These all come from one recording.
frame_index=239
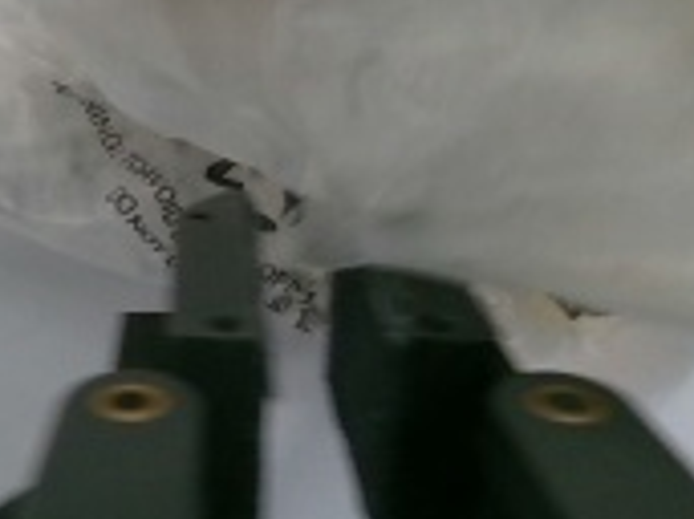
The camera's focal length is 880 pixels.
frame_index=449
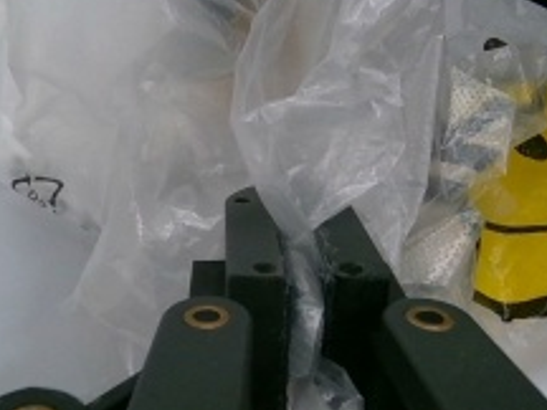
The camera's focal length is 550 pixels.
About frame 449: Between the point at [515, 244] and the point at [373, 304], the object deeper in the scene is the point at [515, 244].
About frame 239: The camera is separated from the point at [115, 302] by 14.0 cm.
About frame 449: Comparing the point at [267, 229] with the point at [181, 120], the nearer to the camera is the point at [267, 229].
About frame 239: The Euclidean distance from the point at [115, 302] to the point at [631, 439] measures 9.1 cm.
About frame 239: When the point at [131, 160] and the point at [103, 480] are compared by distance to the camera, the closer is the point at [103, 480].
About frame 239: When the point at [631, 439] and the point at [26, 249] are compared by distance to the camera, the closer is the point at [631, 439].
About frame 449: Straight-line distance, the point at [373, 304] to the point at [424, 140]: 3.8 cm.
